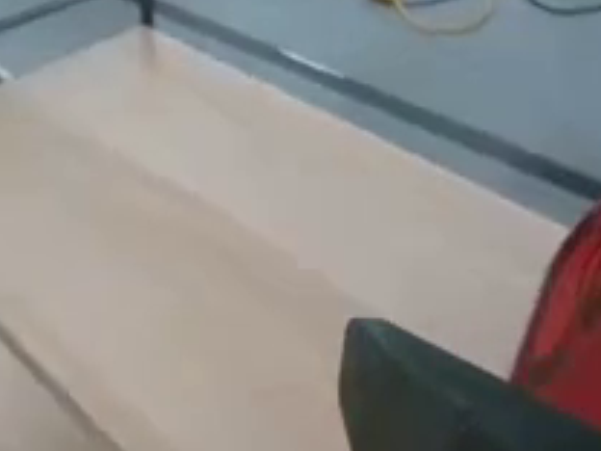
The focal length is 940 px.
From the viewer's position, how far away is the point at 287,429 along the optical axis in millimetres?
307

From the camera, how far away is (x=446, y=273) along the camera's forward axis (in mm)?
372

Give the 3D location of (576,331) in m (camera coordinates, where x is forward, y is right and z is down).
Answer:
(0.295, 0.075, 0.030)

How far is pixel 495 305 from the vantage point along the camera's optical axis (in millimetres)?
360

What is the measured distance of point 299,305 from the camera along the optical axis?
13.99 inches

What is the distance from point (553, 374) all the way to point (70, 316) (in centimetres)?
16.2

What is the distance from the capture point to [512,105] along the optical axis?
2.452 metres

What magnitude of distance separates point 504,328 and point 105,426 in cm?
14.2

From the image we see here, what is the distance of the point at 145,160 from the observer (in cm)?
43.1

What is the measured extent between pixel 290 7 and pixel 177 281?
8.644ft

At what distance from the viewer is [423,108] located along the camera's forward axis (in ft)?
7.993

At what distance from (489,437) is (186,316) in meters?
0.271

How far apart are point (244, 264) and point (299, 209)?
4.2 centimetres

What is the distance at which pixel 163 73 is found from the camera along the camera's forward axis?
499mm

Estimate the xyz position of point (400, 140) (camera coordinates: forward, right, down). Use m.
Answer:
(2.317, 0.218, -0.202)

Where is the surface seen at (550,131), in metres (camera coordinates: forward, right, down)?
(2.357, 0.554, -0.220)

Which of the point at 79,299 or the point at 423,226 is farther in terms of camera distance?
the point at 423,226

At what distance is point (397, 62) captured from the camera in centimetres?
261.6

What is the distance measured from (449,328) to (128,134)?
0.603 ft
